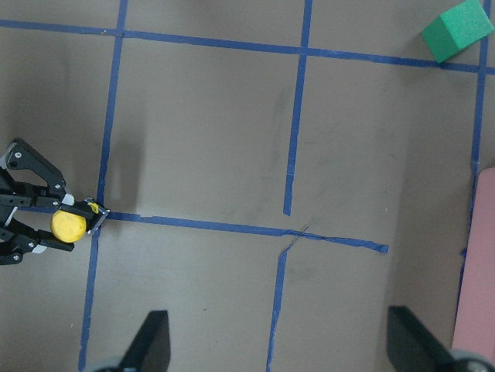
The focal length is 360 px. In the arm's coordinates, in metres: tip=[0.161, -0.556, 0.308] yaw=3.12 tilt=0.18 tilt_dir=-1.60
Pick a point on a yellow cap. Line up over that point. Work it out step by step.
Yellow cap: at (67, 226)
Where the gripper would land: (259, 248)
Gap right in the image ~ -0.206 m
Gap up in the image ~ 0.035 m
Image right, in the arm's axes = (cos(yaw), sin(yaw)) = (cos(3.12), sin(3.12)) = (-1.000, 0.022)
Image up, in the arm's axes = (-sin(yaw), cos(yaw)) = (-0.022, -1.000)
Move = gap right * image right + gap up * image up = -0.206 * (-1.000, 0.022) + 0.035 * (-0.022, -1.000) = (0.205, -0.040) m
Goal = tip + move = (0.161, -0.556) + (0.205, -0.040) = (0.366, -0.596) m
Distance to move = sqrt(0.205**2 + (-0.040)**2) = 0.209 m
Lined up before the move (within 0.02 m)? 0.209 >= 0.02, so no
